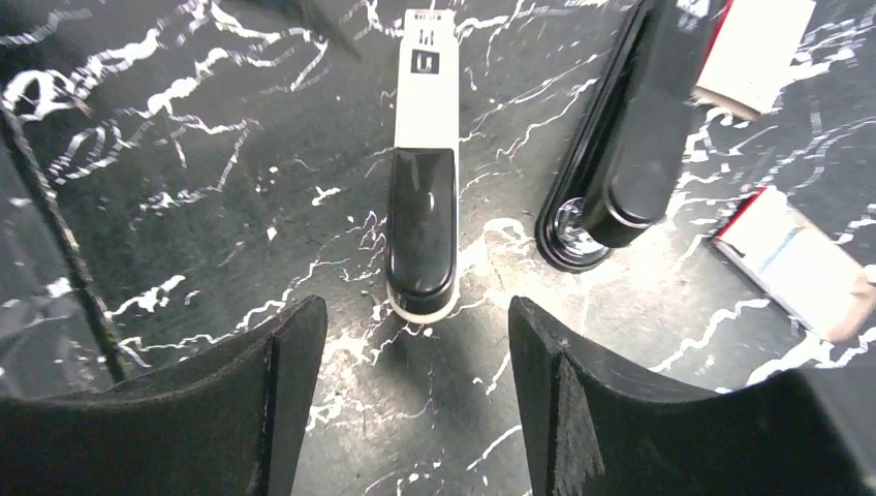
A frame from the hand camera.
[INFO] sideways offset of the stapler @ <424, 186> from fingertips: right by 3 millimeters
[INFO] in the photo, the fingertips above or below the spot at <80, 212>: below
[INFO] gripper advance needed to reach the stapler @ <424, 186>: 52 millimeters
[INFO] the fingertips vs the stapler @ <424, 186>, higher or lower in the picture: lower
